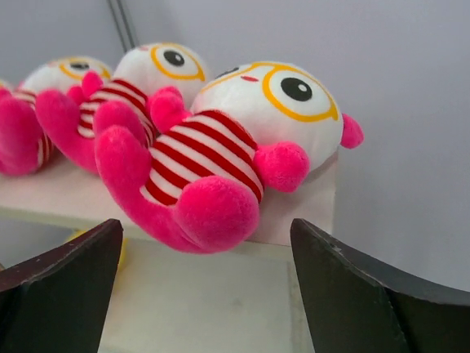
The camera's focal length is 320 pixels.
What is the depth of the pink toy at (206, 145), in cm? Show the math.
Real span ≈ 15.7 cm
Endpoints: (126, 213), (300, 68)
Span in pixels = √((300 − 126)² + (213 − 68)²) = 226 px
Depth = focal length × real span / span in pixels = 320 × 15.7 / 226 = 22.2 cm
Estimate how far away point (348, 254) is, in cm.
10.0
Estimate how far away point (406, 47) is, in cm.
31.7
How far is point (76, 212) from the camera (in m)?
0.274
